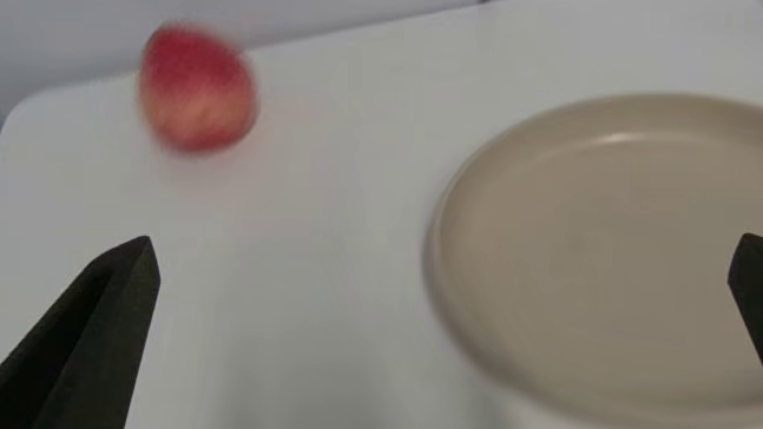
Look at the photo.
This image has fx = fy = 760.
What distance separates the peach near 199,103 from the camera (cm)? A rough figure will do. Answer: ~46 cm
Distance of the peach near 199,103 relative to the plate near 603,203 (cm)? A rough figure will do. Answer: ~25 cm
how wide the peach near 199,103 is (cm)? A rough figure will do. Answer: ~7 cm
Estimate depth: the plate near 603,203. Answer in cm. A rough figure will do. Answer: ~40 cm
